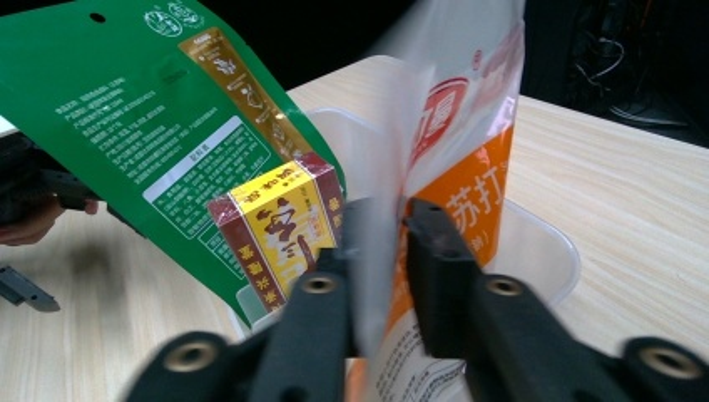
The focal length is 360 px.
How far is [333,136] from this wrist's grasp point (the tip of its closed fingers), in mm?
208

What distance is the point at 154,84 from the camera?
0.698 ft

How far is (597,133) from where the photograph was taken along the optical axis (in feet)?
1.180

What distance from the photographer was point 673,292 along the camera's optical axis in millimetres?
224

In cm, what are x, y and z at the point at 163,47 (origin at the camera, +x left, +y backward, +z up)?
(11.9, -22.5, 9.6)

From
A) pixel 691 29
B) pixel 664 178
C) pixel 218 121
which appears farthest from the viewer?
pixel 691 29

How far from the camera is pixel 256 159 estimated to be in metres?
0.250

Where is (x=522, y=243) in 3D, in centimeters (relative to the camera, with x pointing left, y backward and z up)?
(-8.5, -18.2, -2.1)

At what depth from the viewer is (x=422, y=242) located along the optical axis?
7.8 cm

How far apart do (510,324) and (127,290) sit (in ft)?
1.134

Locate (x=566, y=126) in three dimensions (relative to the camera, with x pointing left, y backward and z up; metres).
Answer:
(-0.221, -0.378, 0.078)

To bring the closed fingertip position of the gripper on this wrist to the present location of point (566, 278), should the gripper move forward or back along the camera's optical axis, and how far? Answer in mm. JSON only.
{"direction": "forward", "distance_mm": 36}

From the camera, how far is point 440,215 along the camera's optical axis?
3.56 inches

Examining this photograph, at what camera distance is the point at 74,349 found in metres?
0.277

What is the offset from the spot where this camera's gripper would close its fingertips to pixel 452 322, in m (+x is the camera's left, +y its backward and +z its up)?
(-0.011, 0.038, -0.018)

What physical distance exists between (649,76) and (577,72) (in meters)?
0.336

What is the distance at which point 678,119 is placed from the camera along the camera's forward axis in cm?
130.4

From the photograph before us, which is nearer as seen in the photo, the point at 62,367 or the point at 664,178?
the point at 62,367

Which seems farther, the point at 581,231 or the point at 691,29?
the point at 691,29

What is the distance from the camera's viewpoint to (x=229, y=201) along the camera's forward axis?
0.531 feet

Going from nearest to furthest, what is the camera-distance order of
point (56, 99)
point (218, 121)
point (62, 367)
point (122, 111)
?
point (56, 99) < point (122, 111) < point (218, 121) < point (62, 367)

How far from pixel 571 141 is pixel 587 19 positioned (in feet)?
3.770

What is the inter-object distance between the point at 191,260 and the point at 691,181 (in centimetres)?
37.5

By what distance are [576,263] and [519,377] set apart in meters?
0.119

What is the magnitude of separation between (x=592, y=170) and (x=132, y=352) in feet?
1.324

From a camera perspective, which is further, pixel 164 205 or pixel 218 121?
pixel 218 121

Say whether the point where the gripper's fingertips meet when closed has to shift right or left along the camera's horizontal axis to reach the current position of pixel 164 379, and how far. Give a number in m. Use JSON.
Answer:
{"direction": "left", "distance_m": 0.035}
